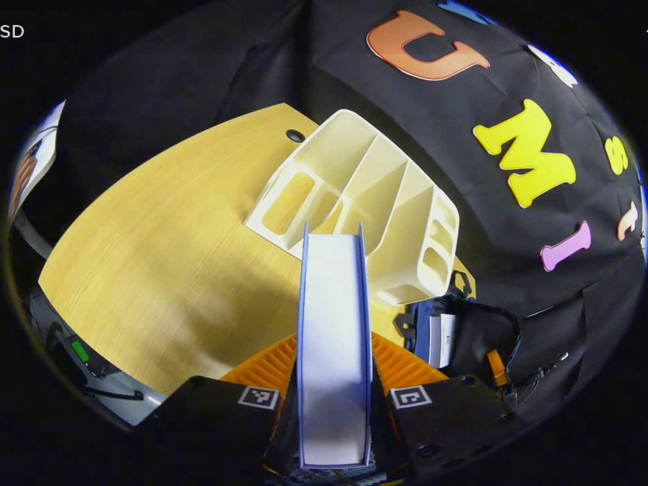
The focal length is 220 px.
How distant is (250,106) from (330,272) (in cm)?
71.3

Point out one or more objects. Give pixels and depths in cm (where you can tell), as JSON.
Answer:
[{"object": "cream bookshelf", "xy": [366, 196], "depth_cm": 42.4}, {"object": "thin book", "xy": [335, 303], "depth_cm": 12.1}, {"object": "green light", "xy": [80, 351]}, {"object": "light wooden table", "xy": [163, 256], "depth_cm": 23.6}]

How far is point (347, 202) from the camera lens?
1.509ft

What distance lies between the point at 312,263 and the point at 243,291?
0.623 ft

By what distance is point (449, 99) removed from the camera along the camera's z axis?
13.59 inches

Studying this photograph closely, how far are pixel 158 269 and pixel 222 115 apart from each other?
0.679 metres

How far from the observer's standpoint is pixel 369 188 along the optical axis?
1.345 feet

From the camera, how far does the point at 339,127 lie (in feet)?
1.049

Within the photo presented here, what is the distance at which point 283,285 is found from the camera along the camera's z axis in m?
0.315

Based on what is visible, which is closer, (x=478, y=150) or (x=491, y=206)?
(x=478, y=150)

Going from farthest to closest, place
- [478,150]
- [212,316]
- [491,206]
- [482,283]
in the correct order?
[482,283], [491,206], [478,150], [212,316]

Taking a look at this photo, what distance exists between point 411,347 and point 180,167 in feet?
1.976

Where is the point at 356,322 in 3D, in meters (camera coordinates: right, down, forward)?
(0.018, 0.052, 0.113)

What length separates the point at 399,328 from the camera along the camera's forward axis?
39.4 centimetres

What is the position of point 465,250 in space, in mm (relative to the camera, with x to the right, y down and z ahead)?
(535, 32, 683)

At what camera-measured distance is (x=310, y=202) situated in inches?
15.74

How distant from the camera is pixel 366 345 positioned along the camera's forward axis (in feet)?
0.340

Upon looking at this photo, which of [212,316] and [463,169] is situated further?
[463,169]
